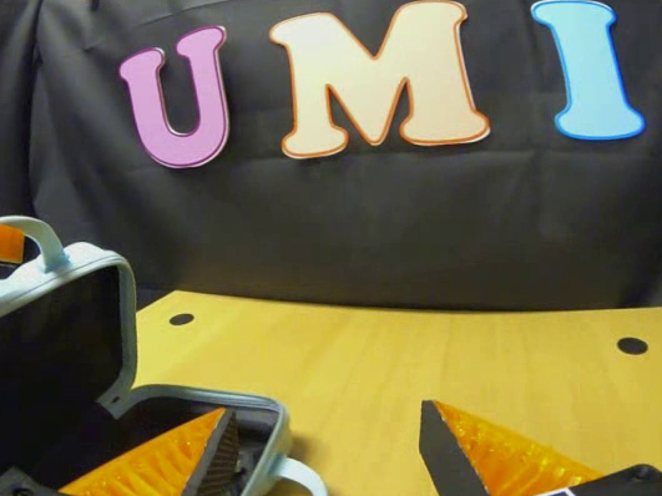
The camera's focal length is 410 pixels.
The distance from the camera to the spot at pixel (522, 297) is 703 millimetres.
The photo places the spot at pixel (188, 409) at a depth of 451 millimetres.
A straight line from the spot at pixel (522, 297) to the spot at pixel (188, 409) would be 621 millimetres long.
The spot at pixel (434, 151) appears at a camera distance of 672 millimetres.
